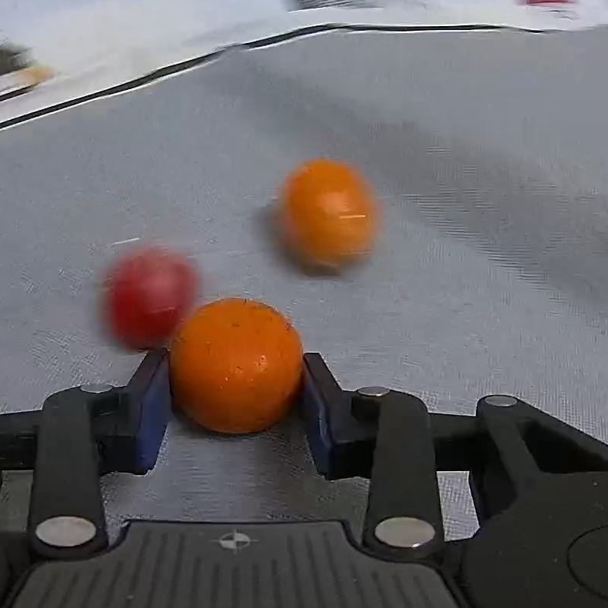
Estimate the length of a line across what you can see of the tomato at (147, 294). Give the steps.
Actual size ≈ 3.3 cm
Endpoints: (123, 343), (169, 251)
Size in the image = √((169 - 123)² + (343 - 251)²) = 103 px
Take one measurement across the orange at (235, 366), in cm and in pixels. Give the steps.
Actual size ≈ 3.2 cm
Endpoints: (235, 297), (235, 433)
Size in the image = 433 - 297 = 136 px
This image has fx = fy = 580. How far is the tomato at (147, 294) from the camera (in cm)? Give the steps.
Distance = focal length × actual size / size in the image = 580 × 3.3 / 103 = 18.6 cm
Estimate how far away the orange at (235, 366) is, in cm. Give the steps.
Distance = focal length × actual size / size in the image = 580 × 3.2 / 136 = 13.6 cm
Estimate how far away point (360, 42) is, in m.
0.340
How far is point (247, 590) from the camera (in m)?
0.049
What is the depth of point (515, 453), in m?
0.072
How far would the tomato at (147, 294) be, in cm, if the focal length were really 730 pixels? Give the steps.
Distance = focal length × actual size / size in the image = 730 × 3.3 / 103 = 23.4 cm
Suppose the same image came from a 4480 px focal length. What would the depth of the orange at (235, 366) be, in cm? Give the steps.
Distance = focal length × actual size / size in the image = 4480 × 3.2 / 136 = 105.4 cm
